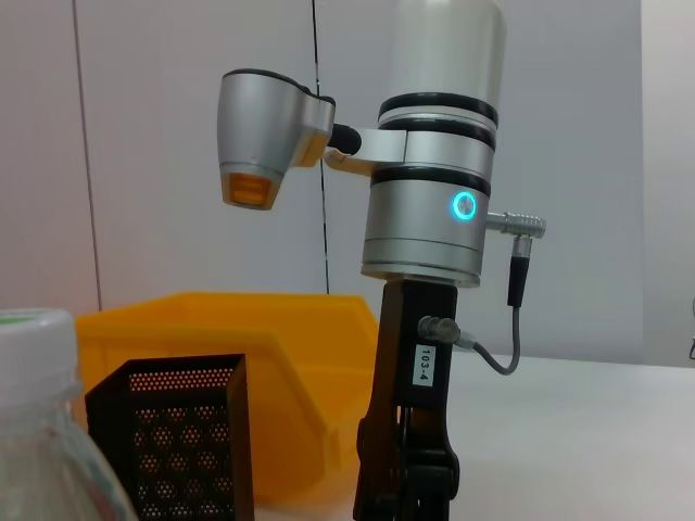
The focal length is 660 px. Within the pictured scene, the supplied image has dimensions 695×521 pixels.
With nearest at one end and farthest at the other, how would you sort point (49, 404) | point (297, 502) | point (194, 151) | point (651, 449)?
point (49, 404)
point (297, 502)
point (651, 449)
point (194, 151)

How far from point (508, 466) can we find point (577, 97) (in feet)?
1.531

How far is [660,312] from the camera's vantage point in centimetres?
220.8

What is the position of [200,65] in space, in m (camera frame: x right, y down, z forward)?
(-0.144, -0.204, 0.685)

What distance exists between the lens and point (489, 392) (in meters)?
0.658

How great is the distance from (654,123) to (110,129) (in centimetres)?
203.8

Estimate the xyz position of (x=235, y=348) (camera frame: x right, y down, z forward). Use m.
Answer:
(-0.068, 0.055, 0.426)

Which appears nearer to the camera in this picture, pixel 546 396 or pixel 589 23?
pixel 546 396

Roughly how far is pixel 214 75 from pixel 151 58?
93mm

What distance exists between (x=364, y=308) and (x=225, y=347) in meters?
0.139

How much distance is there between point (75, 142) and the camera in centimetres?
54.3

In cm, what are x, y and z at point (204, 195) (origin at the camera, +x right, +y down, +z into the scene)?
(-14.1, -7.1, 68.8)

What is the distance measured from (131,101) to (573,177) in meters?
0.495

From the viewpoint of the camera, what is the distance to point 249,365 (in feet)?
1.395

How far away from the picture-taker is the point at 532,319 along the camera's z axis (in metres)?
0.809

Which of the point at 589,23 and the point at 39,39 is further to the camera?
the point at 589,23

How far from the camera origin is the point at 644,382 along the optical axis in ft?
2.177

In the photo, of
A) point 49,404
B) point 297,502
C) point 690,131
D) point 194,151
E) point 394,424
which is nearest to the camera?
point 49,404

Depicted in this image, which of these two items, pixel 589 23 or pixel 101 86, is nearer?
pixel 101 86

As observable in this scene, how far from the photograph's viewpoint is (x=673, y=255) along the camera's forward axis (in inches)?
85.84

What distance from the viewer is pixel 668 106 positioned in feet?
7.066

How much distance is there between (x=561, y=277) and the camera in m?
0.792

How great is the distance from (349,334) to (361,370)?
0.030m
